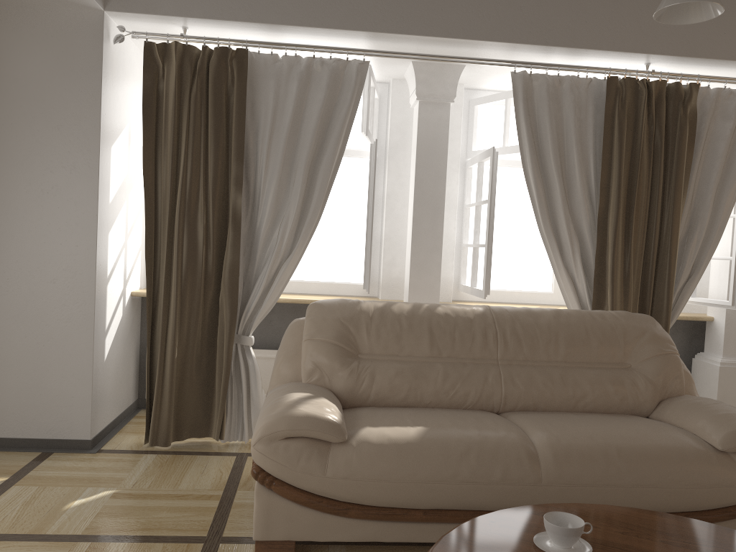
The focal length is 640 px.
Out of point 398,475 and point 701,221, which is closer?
point 398,475

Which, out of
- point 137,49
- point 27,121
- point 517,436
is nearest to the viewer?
point 517,436

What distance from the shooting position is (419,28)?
11.2 feet

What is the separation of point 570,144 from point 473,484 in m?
2.21

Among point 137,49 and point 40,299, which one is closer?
point 40,299

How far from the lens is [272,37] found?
3.57 m

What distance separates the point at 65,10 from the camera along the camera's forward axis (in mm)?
3264

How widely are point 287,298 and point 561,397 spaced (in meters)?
1.89

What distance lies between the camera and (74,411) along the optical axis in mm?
3370

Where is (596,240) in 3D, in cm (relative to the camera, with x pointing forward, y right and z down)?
(367, 132, -20)

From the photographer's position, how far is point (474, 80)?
4.24 meters

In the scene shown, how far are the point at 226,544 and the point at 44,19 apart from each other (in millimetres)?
2719

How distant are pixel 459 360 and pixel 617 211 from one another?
1.42 m

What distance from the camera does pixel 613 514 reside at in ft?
6.31

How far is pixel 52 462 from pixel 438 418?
1998mm

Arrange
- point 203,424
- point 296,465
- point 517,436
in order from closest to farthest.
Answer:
1. point 296,465
2. point 517,436
3. point 203,424

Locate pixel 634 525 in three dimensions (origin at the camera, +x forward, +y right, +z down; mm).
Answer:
(1847, 772, 724)

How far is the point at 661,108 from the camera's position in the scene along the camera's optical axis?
367cm

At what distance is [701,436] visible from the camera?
8.38 ft

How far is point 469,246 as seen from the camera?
14.0 feet

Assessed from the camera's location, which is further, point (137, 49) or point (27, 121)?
point (137, 49)

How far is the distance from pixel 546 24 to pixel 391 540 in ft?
9.00

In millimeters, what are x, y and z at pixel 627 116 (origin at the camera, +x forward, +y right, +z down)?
(3648, 1483, -915)
